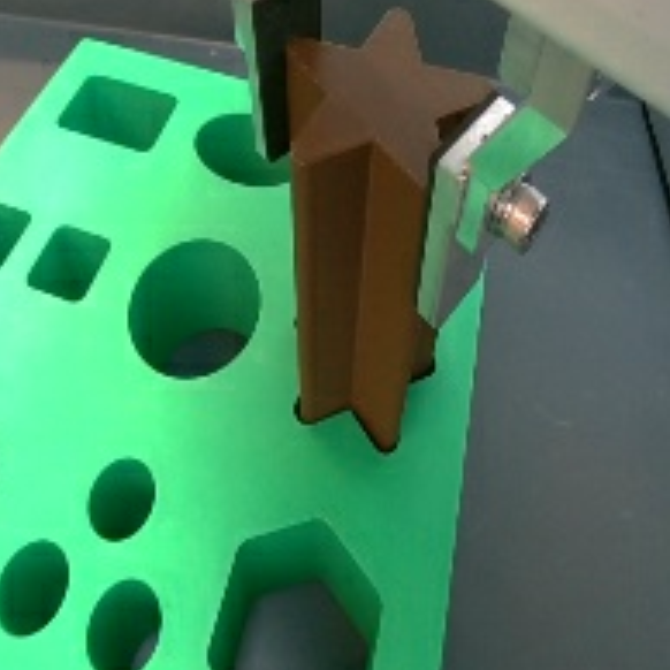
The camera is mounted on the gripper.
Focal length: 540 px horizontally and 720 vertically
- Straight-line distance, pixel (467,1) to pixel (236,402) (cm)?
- About 26.4 cm
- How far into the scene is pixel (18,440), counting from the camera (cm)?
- About 18.9 cm
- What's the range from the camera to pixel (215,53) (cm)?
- About 37.6 cm
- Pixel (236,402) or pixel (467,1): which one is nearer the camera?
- Pixel (236,402)
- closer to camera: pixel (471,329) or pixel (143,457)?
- Pixel (143,457)
